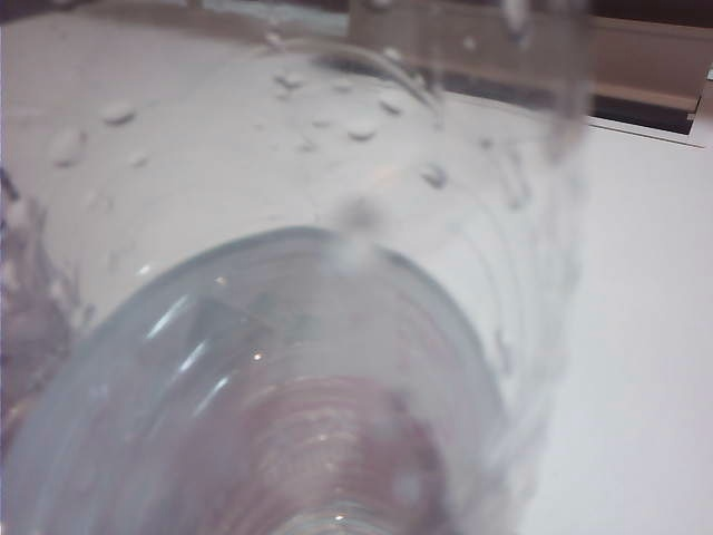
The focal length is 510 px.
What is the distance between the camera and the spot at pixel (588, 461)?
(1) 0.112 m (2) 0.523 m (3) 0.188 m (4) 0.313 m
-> 3
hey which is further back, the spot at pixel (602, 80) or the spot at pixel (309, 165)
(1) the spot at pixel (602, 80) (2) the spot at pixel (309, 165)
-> 1
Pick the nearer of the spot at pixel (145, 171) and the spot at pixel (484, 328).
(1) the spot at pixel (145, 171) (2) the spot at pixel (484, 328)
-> 2
